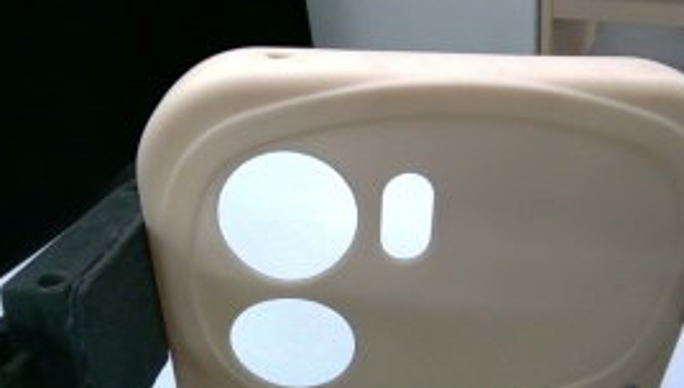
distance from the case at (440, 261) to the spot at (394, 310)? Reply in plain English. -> They're about 1.0 centimeters apart.
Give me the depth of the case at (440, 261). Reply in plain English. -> About 7.9 centimeters.
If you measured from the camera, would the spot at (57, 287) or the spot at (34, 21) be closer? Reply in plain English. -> Should be the spot at (57, 287).
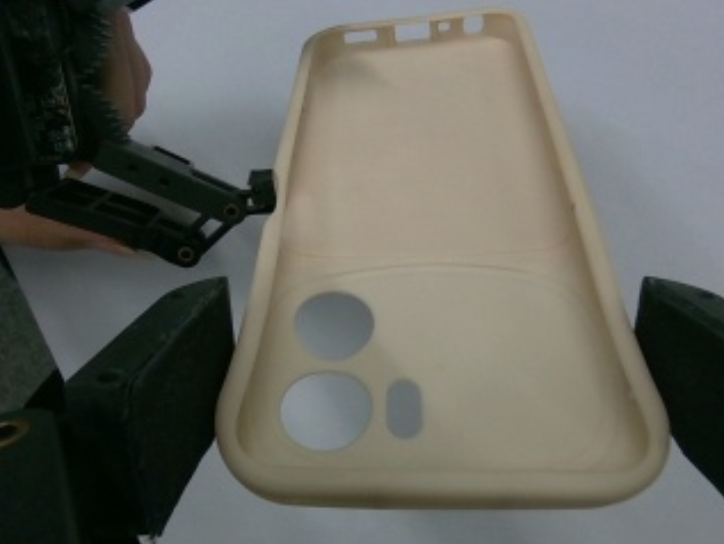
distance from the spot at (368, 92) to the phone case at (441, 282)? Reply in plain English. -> They're about 9.7 centimeters apart.
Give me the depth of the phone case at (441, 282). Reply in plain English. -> About 10.3 centimeters.
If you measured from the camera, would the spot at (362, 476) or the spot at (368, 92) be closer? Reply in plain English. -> Should be the spot at (362, 476).
